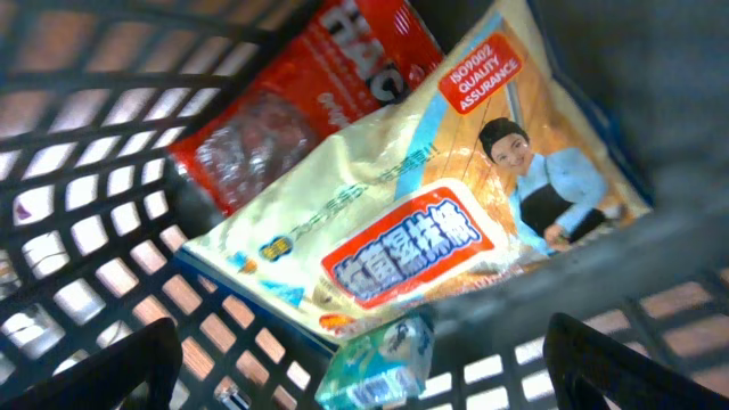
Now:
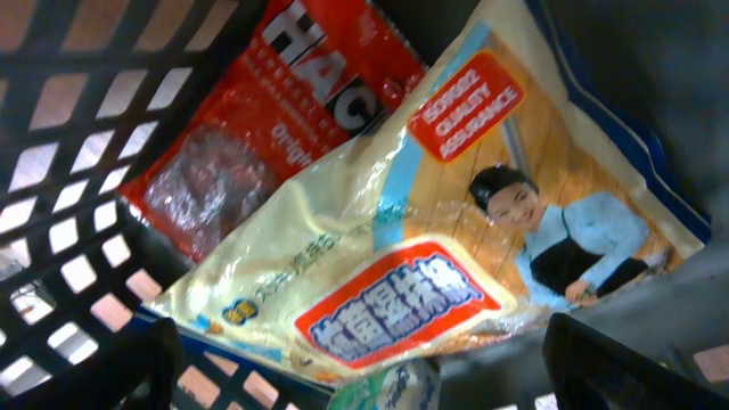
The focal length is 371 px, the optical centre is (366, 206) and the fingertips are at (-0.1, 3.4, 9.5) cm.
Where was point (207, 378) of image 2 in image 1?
[226, 327]
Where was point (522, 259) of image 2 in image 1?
[513, 199]
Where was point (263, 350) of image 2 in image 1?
[288, 289]
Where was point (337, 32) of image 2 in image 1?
[379, 25]
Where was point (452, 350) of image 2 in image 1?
[451, 290]
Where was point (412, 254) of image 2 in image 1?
[426, 200]
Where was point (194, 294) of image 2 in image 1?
[235, 233]
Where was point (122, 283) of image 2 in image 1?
[158, 233]
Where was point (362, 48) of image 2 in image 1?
[396, 39]
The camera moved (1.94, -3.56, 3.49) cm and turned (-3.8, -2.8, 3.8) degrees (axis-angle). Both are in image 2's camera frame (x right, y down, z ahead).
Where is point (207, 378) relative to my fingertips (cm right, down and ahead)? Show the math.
Same point in image 1: (226, 327)
Lens distortion: small
With the camera's turn undone = (226, 327) rotated by (3.8, 2.8, -3.8) degrees = (256, 307)
Disparity in y = 307 − 378 = -71 px
Pixels from centre = 307 − 206 = 101 px
Depth = (focal length × move down − pixels from centre × move ahead) / disparity = (371 × (-3.56) − 101 × 3.49) / (-71) = (-1320.76 − 352.49) / (-71) = -1673.25 / (-71) = 23.6 cm
Right of the camera = (x − centre x) × depth / focal length = (207 − 366) × 23.6 / 371 = -10.1 cm
Down from the camera = (y − centre y) × depth / focal length = (378 − 206) × 23.6 / 371 = 10.9 cm
From the fingertips = (right, down, depth) − fingertips = (-10.1, 10.9, 23.6) − (-0.1, 3.4, 9.5) = (-10.0, 7.5, 14.1) cm
Would the fingertips close on that exact spot? no
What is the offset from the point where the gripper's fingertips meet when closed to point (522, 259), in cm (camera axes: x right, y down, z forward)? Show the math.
Same point in image 1: (513, 199)
Lens distortion: small
With the camera's turn undone = (513, 199) rotated by (3.8, 2.8, -3.8) degrees = (533, 163)
Disparity in y = 163 − 259 = -96 px
Pixels from centre = 163 − 206 = -43 px
Depth = (focal length × move down − pixels from centre × move ahead) / disparity = (371 × (-3.56) − (-43) × 3.49) / (-96) = (-1320.76 − (-150.07)) / (-96) = -1170.69 / (-96) = 12.2 cm
Right of the camera = (x − centre x) × depth / focal length = (522 − 366) × 12.2 / 371 = 5.1 cm
Down from the camera = (y − centre y) × depth / focal length = (259 − 206) × 12.2 / 371 = 1.7 cm
From the fingertips = (right, down, depth) − fingertips = (5.1, 1.7, 12.2) − (-0.1, 3.4, 9.5) = (5.2, -1.7, 2.7) cm
Would the fingertips close on that exact spot? no
